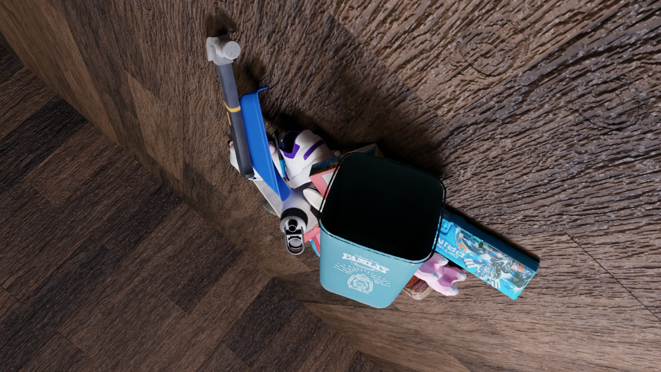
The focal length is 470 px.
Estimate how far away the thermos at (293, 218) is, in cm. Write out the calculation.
Edge pixels: (300, 189), (289, 252)
Actual size across the line of sight ≈ 15.4 cm
Size in pixels = √((300 − 289)² + (252 − 189)²) = 64 px
Distance = focal length × actual size ÷ size in pixels = 470 × 15.4 ÷ 64 = 113.1 cm
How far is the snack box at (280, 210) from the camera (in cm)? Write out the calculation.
Edge pixels: (252, 180), (319, 233)
Actual size across the line of sight ≈ 22.6 cm
Size in pixels = √((319 − 252)² + (233 − 180)²) = 85 px
Distance = focal length × actual size ÷ size in pixels = 470 × 22.6 ÷ 85 = 125.0 cm
